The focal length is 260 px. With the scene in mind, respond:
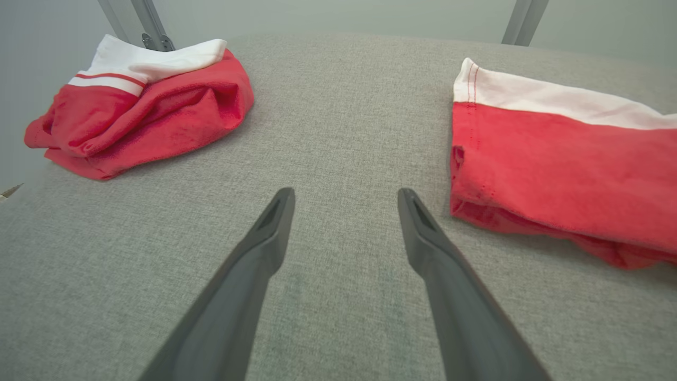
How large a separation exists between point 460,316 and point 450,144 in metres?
0.144

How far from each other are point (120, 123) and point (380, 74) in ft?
0.701

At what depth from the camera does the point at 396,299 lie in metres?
0.124

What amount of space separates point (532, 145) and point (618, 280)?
0.278ft

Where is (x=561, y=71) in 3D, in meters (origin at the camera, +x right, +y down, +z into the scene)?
(0.231, -0.114, 0.258)

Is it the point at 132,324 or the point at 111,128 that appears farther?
the point at 111,128

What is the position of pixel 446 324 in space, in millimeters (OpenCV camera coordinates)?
(28, 38, 67)

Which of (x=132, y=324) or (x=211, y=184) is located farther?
(x=211, y=184)

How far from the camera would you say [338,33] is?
1.097 ft

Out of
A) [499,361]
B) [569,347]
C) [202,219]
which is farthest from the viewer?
[202,219]

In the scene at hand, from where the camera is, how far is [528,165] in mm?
150

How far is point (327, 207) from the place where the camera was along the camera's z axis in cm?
15.4

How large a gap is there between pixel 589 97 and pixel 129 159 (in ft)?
1.074

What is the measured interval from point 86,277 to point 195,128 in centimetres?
10.5

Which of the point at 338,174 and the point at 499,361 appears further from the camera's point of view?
the point at 338,174

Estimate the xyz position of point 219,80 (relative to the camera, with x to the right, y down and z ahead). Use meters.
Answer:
(-0.083, -0.071, 0.180)

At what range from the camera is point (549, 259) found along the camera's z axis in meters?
0.132

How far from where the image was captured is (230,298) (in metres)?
0.064

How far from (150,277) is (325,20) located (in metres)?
0.647

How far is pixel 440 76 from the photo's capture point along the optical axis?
24.7 cm

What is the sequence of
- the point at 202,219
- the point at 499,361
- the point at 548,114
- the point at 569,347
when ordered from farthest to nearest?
the point at 548,114 > the point at 202,219 > the point at 569,347 > the point at 499,361

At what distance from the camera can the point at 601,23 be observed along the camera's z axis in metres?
0.501

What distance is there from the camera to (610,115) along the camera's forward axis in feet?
0.584
